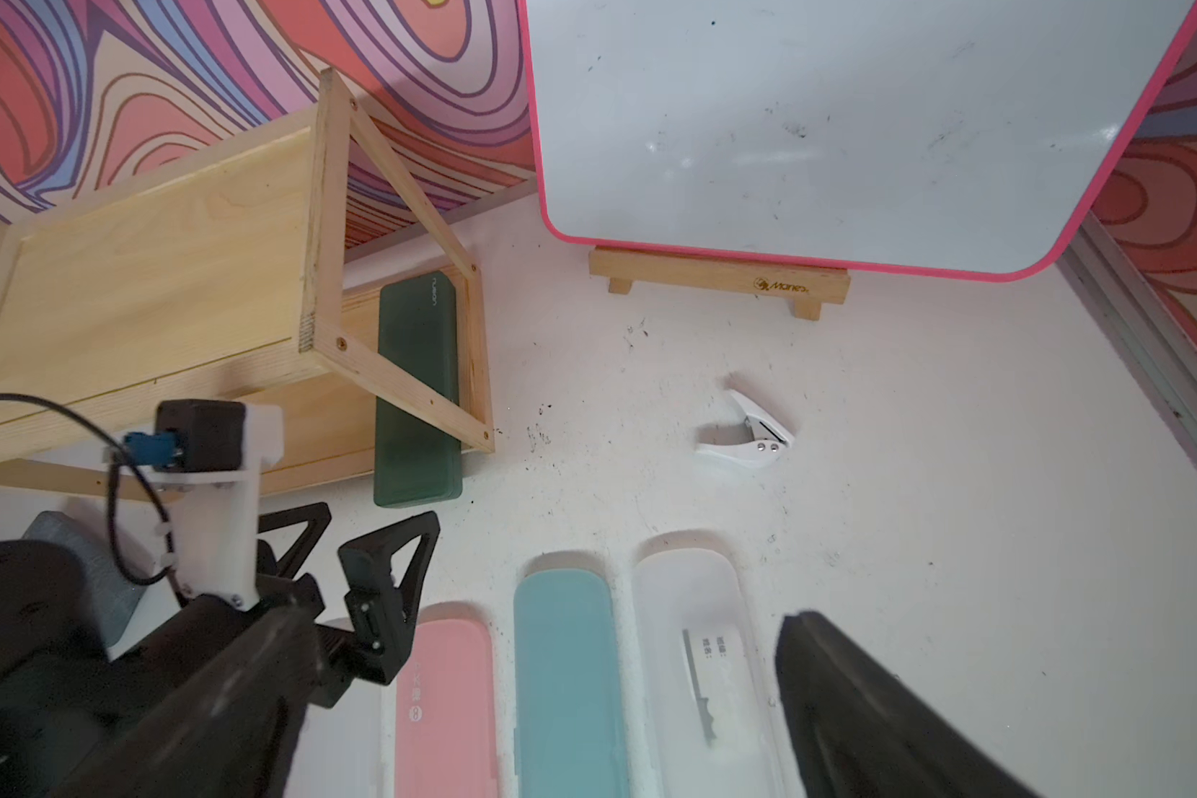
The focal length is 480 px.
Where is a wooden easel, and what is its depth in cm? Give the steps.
Position in the image: (809, 285)
Edges: (590, 272), (845, 296)
Size in the image = √((845 - 590)² + (296 - 272)²) = 256 px
Real size ≈ 19.2 cm
Depth = focal length × real size / size in the image = 480 × 19.2 / 256 = 36.0 cm
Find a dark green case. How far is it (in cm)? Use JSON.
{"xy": [414, 450], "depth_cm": 40.2}
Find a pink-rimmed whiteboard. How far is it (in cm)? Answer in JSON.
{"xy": [862, 102], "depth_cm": 29.3}
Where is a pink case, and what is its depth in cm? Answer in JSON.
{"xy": [443, 733], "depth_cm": 35.8}
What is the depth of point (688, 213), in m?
0.37
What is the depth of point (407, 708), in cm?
37.2
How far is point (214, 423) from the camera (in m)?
0.23
